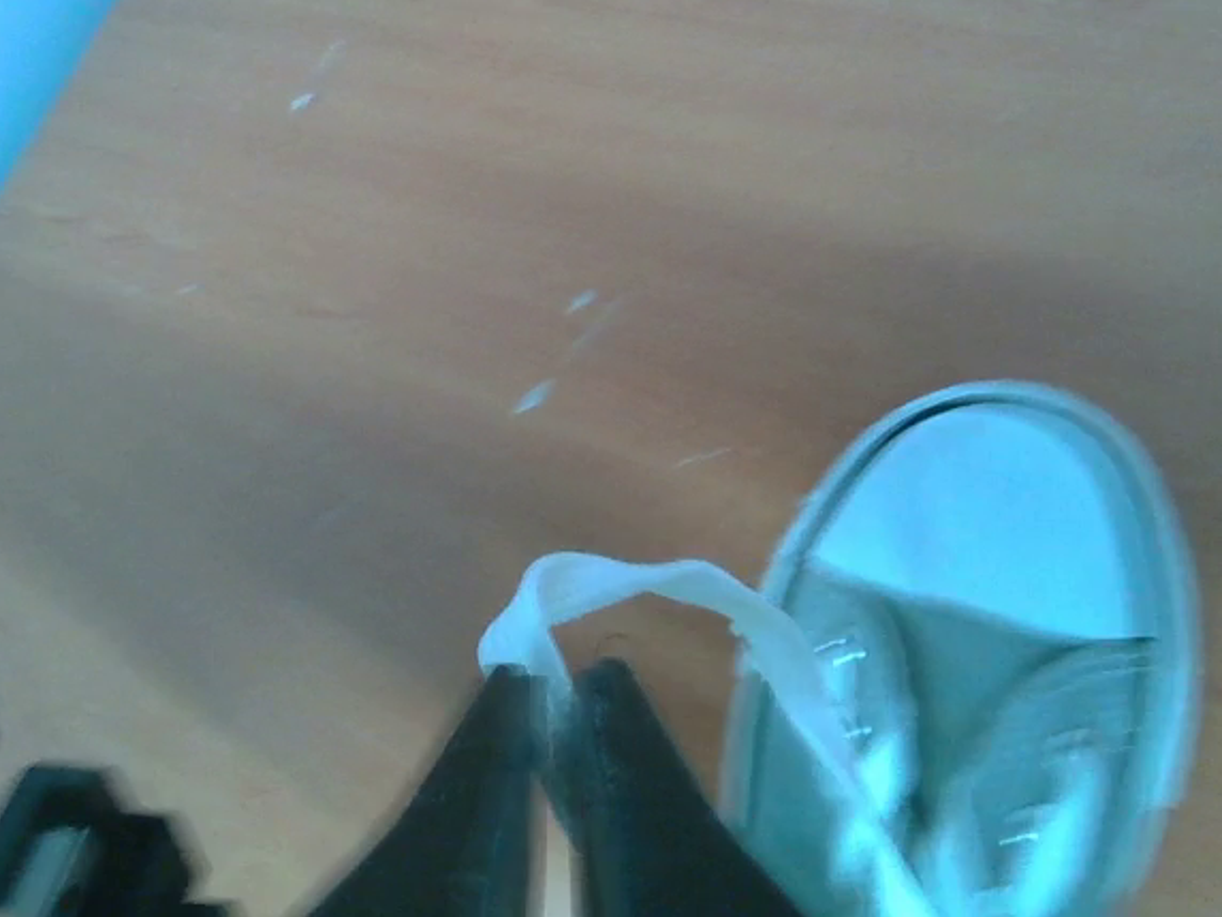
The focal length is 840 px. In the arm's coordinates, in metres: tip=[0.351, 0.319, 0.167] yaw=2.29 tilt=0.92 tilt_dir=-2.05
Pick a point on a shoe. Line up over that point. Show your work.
Shoe: at (985, 580)
Where the gripper would land: (784, 728)
Offset right in the picture ≈ 0.048 m
Offset up in the picture ≈ 0.029 m
Picture right, in the arm's axes = (cos(yaw), sin(yaw)) = (cos(2.29), sin(2.29)) = (-0.659, 0.752)
Picture up, in the arm's axes = (-sin(yaw), cos(yaw)) = (-0.752, -0.659)
Move = offset right × picture right + offset up × picture up = 0.048 × (-0.659, 0.752) + 0.029 × (-0.752, -0.659) = (-0.053, 0.017) m
Goal = tip + move = (0.351, 0.319) + (-0.053, 0.017) = (0.298, 0.336) m
Length of the move = √((-0.053)² + 0.017²) = 0.056 m
Lined up to begin with (within 0.02 m)? 0.056 ≥ 0.02, so no
